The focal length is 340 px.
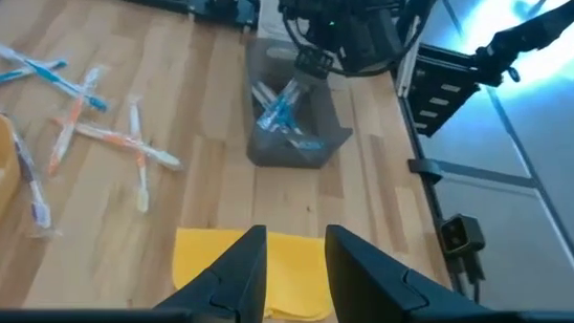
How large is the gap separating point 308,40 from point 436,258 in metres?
0.361

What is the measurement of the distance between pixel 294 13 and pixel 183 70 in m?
0.204

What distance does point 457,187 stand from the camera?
1.830 metres

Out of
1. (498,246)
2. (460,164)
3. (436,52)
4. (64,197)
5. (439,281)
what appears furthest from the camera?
(460,164)

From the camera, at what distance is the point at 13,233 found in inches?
13.35

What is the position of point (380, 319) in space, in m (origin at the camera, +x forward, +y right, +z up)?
(0.066, 0.018, -0.031)

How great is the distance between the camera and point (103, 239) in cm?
36.3

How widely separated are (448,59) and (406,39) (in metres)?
0.162

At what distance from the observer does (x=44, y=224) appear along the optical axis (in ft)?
1.157

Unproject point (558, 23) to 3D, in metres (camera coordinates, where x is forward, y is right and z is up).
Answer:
(0.667, 0.508, 0.257)

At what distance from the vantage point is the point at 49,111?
44.0 cm

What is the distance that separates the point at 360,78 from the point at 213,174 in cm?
38.2

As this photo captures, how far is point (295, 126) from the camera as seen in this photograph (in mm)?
534

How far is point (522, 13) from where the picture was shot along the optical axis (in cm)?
354.5

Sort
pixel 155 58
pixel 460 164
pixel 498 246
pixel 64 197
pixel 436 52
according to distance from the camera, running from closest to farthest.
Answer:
pixel 64 197 < pixel 155 58 < pixel 436 52 < pixel 498 246 < pixel 460 164

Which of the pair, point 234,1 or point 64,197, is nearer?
point 64,197

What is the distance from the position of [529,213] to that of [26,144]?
7.213ft

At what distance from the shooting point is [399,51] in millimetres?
405

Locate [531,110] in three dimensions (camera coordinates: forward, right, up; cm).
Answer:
(250.6, 174.5, 36.0)

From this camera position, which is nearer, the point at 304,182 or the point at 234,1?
the point at 304,182

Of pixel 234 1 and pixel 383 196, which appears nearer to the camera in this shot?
pixel 383 196

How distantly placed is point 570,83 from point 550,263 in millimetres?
1989

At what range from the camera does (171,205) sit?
0.411 m
